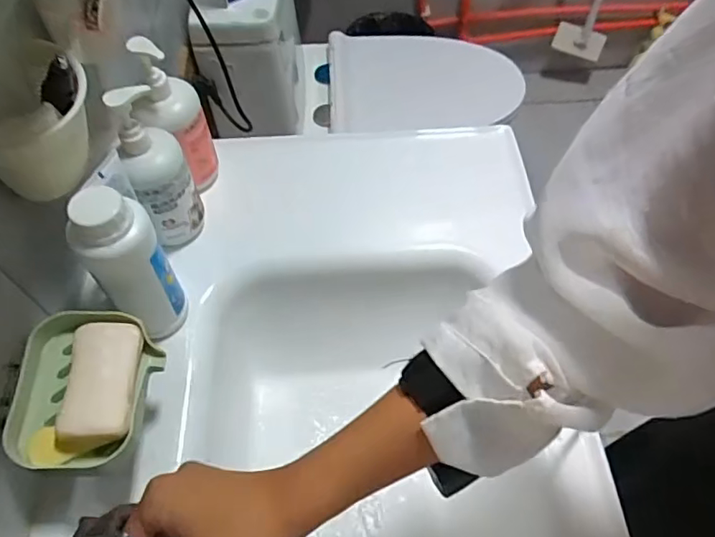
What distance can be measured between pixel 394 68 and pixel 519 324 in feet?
3.726

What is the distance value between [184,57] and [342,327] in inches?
24.32

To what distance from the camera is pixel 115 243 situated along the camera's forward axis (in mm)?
449

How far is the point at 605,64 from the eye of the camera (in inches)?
74.41

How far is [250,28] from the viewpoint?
956 mm

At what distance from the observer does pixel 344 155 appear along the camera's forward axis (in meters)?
0.750

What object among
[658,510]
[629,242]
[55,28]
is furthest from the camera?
[55,28]

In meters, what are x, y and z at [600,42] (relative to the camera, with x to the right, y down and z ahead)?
(0.778, -0.723, 1.783)

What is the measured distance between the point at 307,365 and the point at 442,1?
53.08 inches

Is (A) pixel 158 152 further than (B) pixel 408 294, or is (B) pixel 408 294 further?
(B) pixel 408 294

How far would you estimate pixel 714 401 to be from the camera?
0.282 meters

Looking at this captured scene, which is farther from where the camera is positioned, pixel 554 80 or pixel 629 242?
pixel 554 80

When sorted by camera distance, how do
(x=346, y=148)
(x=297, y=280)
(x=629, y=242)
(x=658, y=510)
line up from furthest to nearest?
1. (x=346, y=148)
2. (x=297, y=280)
3. (x=658, y=510)
4. (x=629, y=242)

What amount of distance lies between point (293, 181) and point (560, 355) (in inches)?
22.14

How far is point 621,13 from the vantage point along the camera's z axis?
5.792 ft

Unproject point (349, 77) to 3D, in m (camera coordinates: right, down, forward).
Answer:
(-0.018, -0.453, 1.320)

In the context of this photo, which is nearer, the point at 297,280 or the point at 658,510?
the point at 658,510

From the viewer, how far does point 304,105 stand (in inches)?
50.95

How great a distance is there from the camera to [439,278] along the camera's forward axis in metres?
0.637

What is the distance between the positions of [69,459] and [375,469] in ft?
0.860

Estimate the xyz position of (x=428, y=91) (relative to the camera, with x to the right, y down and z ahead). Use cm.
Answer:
(16.5, -40.9, 128.9)

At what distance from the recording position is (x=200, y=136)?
0.617 meters

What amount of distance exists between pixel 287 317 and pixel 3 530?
0.328 m
